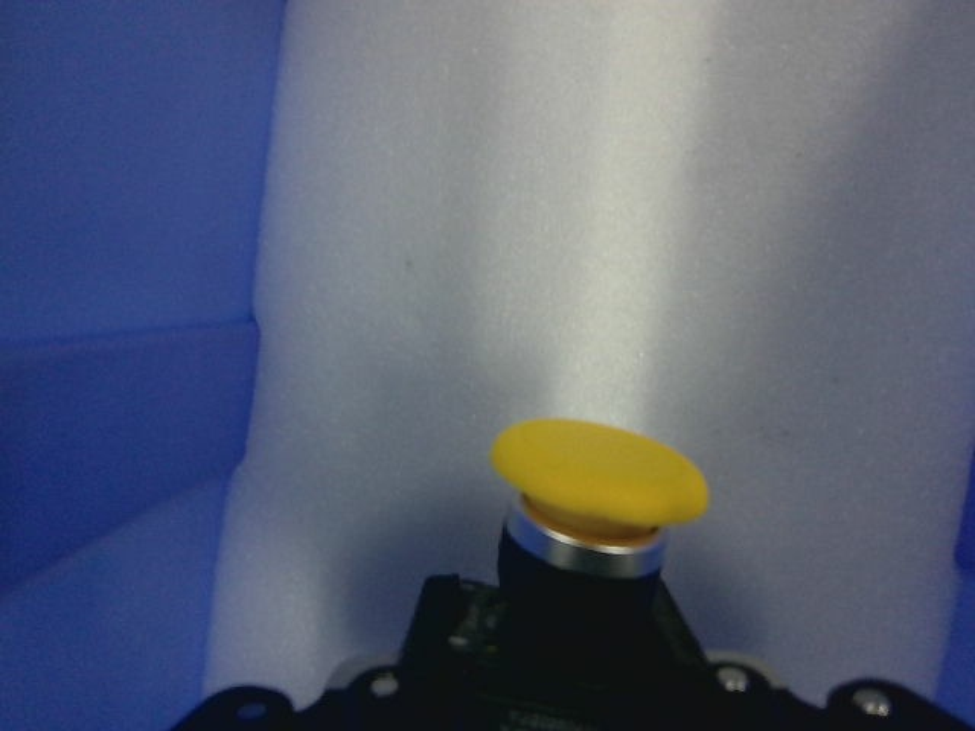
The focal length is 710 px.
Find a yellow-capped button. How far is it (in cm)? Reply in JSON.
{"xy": [600, 483], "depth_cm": 13.7}
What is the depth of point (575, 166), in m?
0.164
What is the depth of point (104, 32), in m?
0.096
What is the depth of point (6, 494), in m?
0.088
